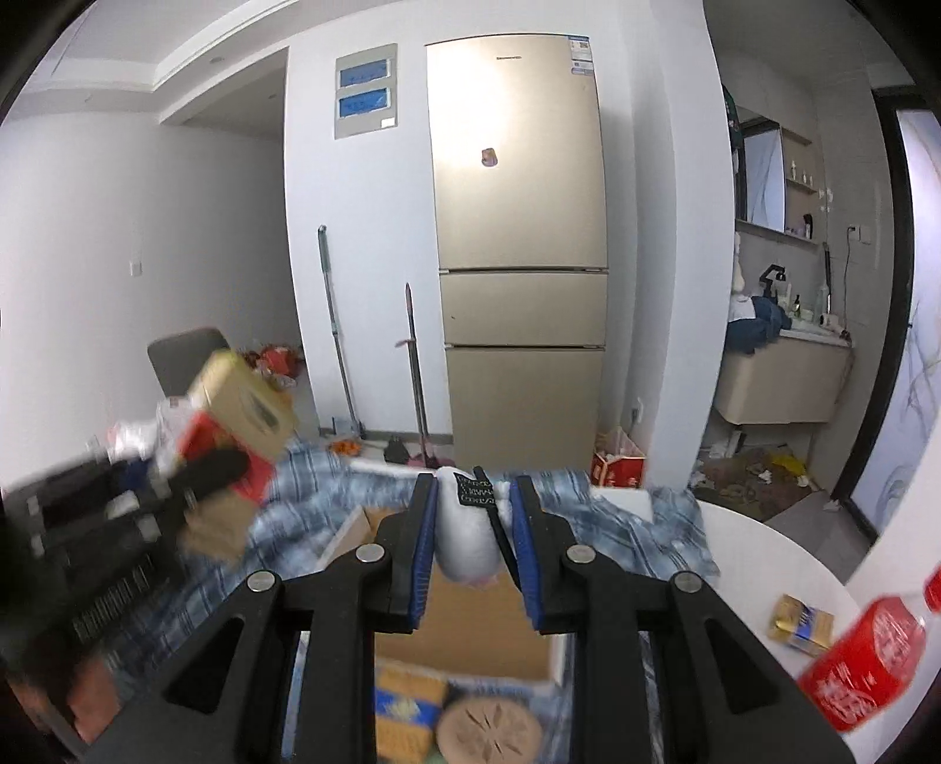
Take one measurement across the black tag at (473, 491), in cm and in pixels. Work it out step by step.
Actual size: about 1.2 cm
Opposite edges: (457, 489), (493, 494)
Size in the image = sqrt((493 - 457)^2 + (494 - 489)^2) = 36 px
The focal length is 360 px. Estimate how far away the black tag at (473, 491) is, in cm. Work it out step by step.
Distance from the camera = focal length * actual size / size in the image = 360 * 1.2 / 36 = 12.0 cm
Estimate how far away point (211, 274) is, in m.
2.278
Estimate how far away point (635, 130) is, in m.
1.122
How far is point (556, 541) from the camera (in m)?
0.081
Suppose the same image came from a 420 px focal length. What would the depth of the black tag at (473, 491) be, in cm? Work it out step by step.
Distance from the camera = focal length * actual size / size in the image = 420 * 1.2 / 36 = 14.0 cm
